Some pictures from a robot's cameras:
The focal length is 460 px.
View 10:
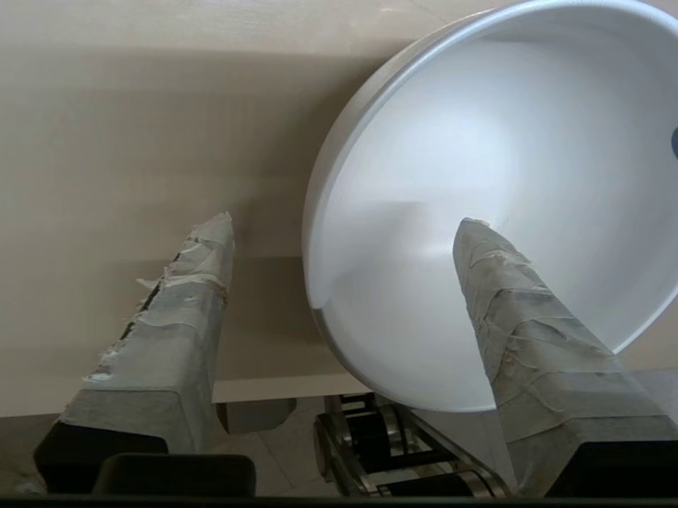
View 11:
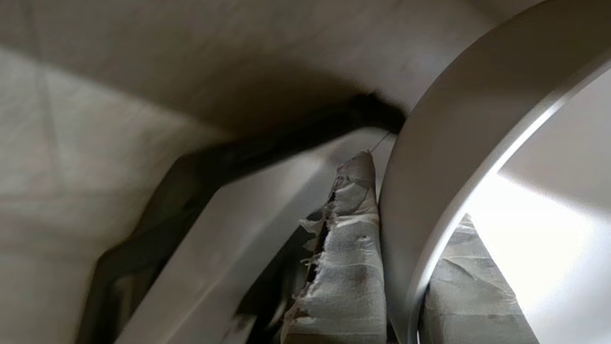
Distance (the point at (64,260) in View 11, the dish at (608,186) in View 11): 27.6 inches.
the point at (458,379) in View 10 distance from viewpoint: 6.1 inches.
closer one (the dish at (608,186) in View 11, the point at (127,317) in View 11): The dish at (608,186) in View 11.
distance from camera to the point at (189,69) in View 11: 23.9 inches.
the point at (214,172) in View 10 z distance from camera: 6.4 inches.
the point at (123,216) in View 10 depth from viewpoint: 6.3 inches.
